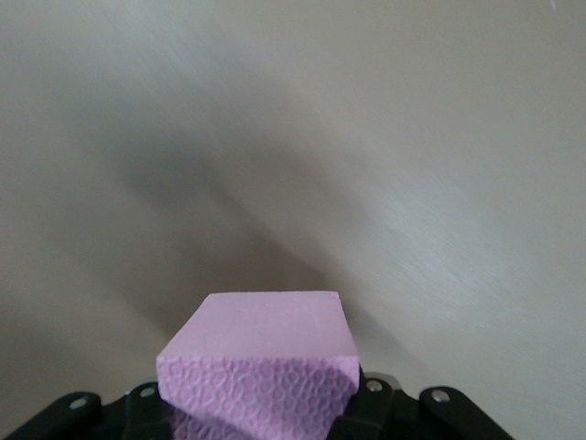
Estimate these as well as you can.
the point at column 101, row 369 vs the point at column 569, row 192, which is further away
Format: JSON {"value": "point at column 101, row 369"}
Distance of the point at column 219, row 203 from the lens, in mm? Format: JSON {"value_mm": 183}
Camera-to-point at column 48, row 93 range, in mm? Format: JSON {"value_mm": 184}
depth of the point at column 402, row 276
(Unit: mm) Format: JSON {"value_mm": 179}
